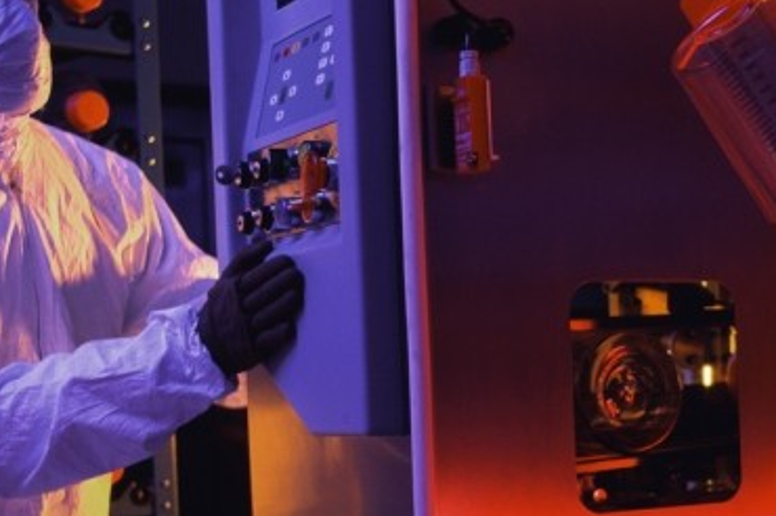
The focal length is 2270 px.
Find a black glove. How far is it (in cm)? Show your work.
Location: (250, 309)
Endpoints: (221, 368), (279, 256)
Size in pixels = √((279 − 221)² + (368 − 256)²) = 126 px
True size ≈ 11.6 cm
Distance = focal length × true size / size in pixels = 2270 × 11.6 / 126 = 209.0 cm
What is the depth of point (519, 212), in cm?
199.2
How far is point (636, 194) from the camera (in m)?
2.058
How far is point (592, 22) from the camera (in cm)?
204.3
